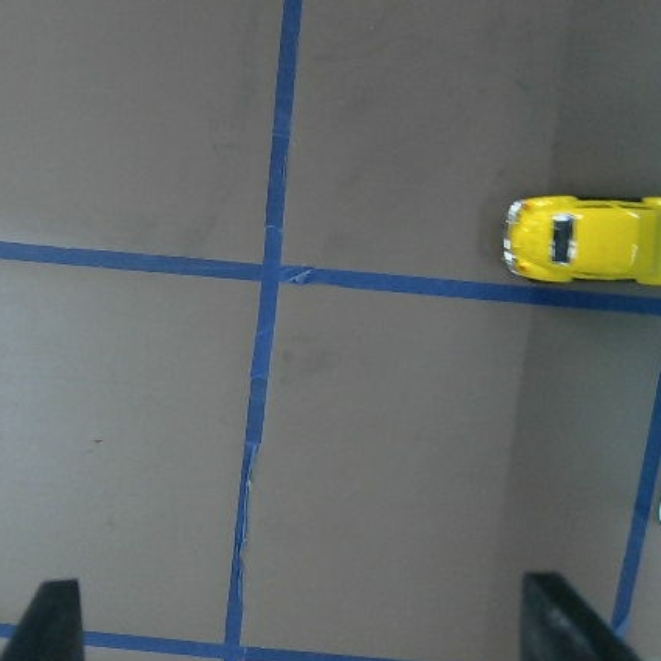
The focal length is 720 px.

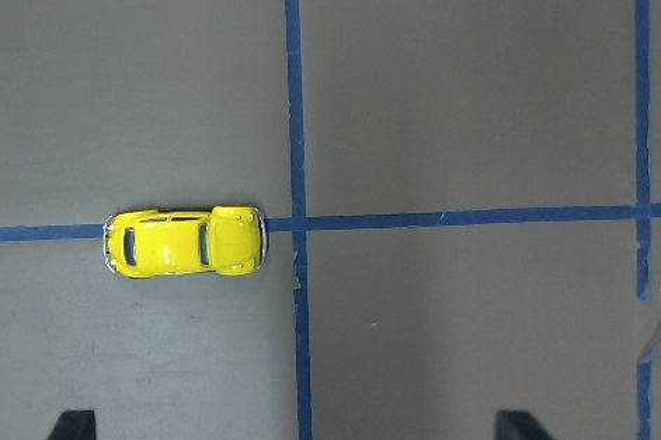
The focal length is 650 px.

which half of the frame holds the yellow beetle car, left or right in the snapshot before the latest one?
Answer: Right.
